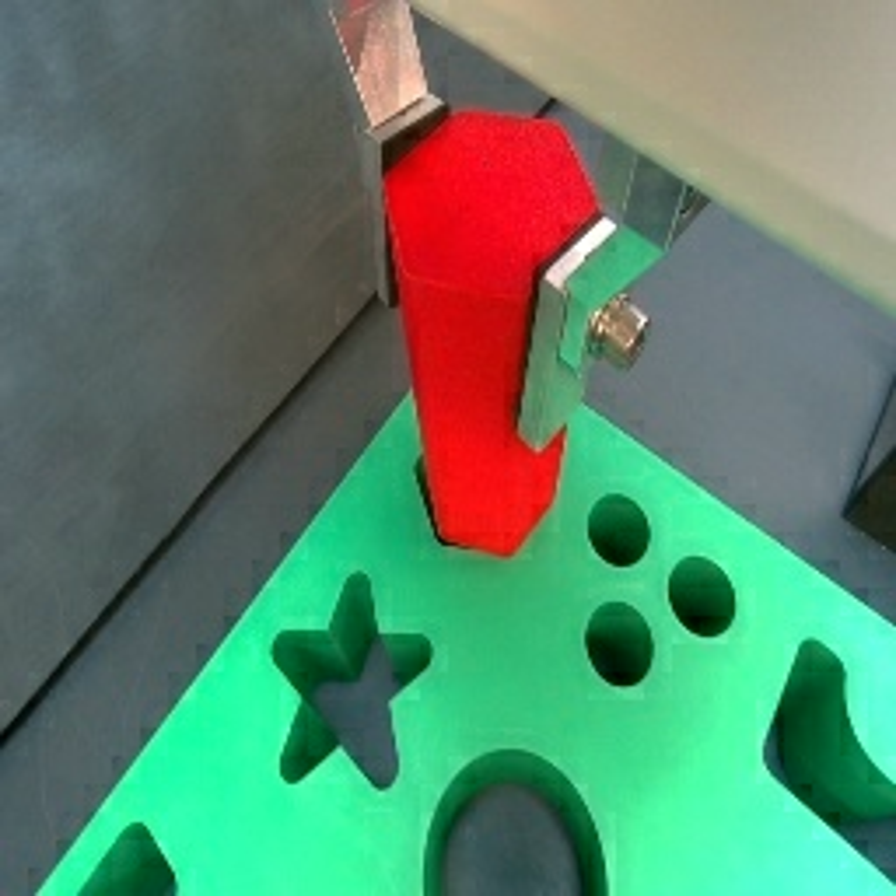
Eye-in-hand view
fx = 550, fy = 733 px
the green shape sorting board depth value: 0.170 metres
